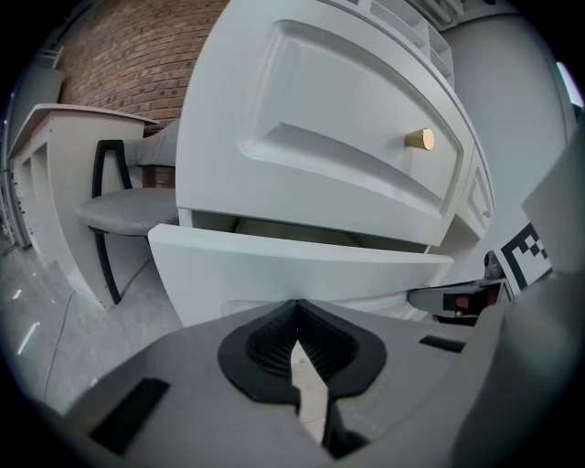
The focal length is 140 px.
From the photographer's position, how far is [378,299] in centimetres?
13.6

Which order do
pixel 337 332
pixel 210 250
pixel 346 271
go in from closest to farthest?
pixel 337 332
pixel 210 250
pixel 346 271

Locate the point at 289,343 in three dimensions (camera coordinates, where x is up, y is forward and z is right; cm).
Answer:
(-8.7, 9.2, -0.3)

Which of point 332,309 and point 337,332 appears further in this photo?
point 332,309

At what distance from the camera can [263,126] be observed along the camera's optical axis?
8.0 cm

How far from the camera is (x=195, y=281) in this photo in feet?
0.31

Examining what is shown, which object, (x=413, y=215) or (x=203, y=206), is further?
(x=413, y=215)

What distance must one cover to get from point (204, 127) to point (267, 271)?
113 millimetres

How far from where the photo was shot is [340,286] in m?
0.11

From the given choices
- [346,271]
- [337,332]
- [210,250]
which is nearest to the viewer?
[337,332]

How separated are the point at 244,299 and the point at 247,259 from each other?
0.04 m

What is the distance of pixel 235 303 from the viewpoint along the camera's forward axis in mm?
104

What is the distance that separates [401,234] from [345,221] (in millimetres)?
92

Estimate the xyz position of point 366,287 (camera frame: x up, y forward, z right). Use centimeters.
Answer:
(-5.3, 12.0, 7.0)

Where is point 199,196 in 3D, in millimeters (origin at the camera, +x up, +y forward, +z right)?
(27, 92, -72)

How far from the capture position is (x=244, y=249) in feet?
0.30

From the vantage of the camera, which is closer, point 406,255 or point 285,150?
point 285,150

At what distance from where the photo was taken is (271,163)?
92 mm

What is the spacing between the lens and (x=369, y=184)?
11.4cm

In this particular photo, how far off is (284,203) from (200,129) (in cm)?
8.3

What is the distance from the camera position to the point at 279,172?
96 mm

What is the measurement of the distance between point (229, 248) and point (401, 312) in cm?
25.5

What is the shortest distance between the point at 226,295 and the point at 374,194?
0.16 metres
